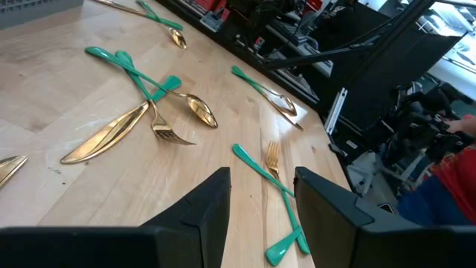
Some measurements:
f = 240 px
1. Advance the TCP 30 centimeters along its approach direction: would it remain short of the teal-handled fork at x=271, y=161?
no
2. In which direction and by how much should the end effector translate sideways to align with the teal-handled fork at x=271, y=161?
4 centimeters right
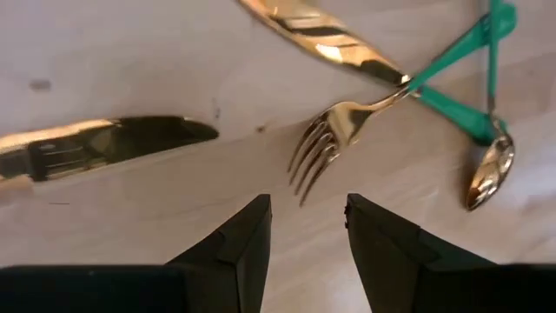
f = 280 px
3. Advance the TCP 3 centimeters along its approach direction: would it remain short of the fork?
yes
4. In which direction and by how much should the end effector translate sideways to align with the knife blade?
8 centimeters left
